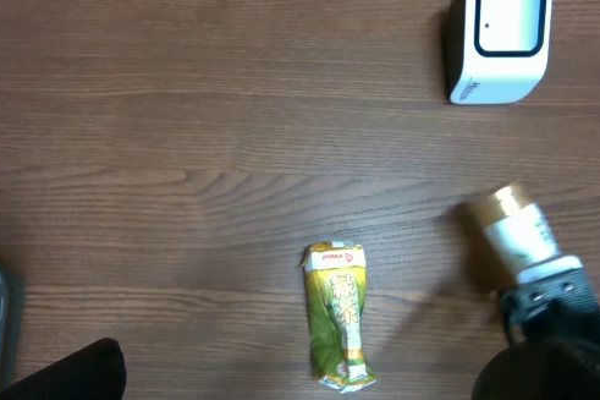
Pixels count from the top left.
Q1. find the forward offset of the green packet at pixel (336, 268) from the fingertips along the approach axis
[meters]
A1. 0.244 meters

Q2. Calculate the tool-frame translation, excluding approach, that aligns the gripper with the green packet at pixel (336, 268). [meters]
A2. right 0.010 meters, down 0.130 meters

